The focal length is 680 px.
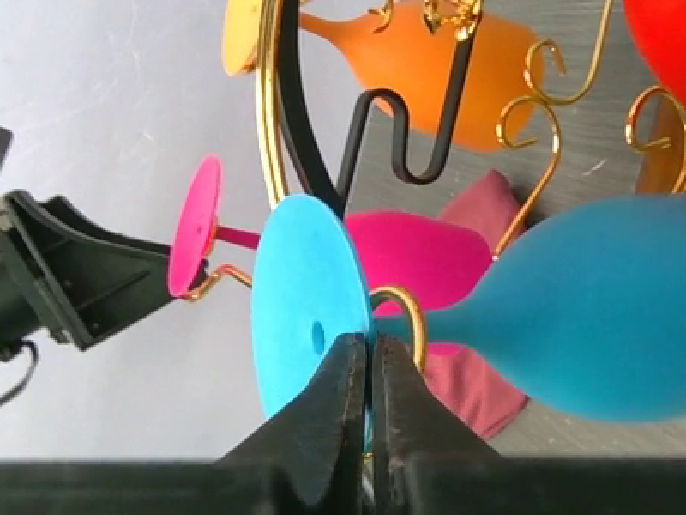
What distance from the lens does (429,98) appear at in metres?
0.379

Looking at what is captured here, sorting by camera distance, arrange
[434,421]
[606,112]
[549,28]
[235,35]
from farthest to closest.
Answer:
1. [549,28]
2. [606,112]
3. [235,35]
4. [434,421]

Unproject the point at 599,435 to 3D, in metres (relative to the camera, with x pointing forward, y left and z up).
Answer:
(0.444, -0.173, -0.120)

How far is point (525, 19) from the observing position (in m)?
0.588

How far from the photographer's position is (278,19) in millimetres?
243

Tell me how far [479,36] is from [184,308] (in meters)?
0.659

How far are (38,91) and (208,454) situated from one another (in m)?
0.548

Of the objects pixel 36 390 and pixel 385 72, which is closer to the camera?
pixel 385 72

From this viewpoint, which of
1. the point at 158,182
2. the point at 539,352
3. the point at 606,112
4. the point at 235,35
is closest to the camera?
the point at 539,352

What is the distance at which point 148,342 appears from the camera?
0.925 m

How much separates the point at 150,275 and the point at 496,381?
272 mm

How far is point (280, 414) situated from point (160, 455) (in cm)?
95.4

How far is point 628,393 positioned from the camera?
0.594 feet

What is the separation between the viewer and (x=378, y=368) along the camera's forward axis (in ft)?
0.393

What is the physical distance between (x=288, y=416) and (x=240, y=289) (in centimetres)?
86.0

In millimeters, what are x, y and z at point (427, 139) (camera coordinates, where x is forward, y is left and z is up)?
(713, -91, 124)

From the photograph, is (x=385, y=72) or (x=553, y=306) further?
(x=385, y=72)

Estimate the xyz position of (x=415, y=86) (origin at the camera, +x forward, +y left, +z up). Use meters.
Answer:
(0.374, -0.041, 0.095)

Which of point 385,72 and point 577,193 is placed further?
point 577,193

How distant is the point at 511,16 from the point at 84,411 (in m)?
0.728

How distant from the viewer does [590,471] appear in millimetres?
33

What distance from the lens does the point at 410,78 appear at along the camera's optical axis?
0.372 meters

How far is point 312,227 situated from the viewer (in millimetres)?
163
